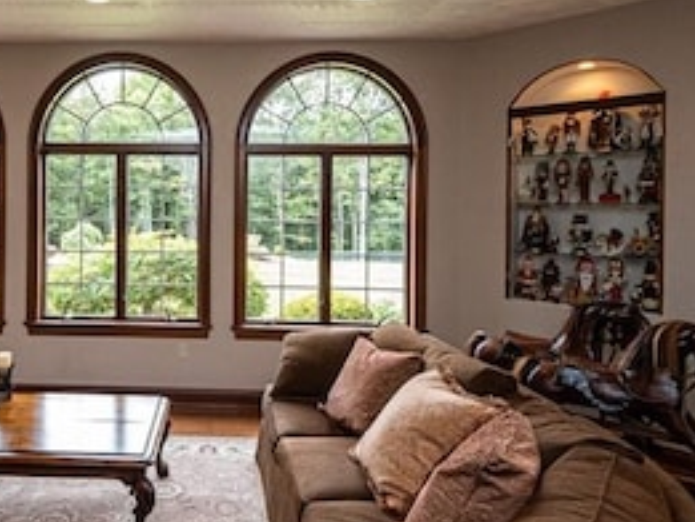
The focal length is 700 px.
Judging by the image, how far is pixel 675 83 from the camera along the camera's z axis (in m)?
4.69

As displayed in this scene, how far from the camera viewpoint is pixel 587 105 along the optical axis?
509 cm

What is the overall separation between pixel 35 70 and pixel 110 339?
2.16m

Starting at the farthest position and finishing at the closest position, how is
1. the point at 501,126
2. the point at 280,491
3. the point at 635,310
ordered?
the point at 501,126 → the point at 635,310 → the point at 280,491

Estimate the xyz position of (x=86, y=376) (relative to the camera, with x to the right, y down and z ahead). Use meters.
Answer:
(-2.02, 0.90, 5.12)

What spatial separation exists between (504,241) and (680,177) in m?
1.14

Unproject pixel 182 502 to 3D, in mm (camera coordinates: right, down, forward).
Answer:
(-852, 1208, 3500)

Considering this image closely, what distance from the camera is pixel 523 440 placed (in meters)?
1.90

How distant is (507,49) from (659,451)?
2.71 m

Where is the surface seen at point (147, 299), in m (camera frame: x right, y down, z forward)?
(-1.58, 0.30, 5.27)

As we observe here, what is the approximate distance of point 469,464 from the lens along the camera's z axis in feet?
5.95

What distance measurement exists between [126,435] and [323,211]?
2.76m

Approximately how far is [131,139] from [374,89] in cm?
190

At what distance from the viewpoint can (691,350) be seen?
374 centimetres

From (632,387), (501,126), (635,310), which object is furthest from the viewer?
(501,126)

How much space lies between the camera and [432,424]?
97.9 inches

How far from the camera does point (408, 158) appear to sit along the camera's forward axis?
18.2 feet

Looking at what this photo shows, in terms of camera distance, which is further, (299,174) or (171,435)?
(299,174)

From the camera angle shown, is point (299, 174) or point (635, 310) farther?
point (299, 174)

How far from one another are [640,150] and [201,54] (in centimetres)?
301

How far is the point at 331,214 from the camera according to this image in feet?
18.0

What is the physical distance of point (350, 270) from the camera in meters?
5.56

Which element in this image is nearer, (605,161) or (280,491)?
(280,491)
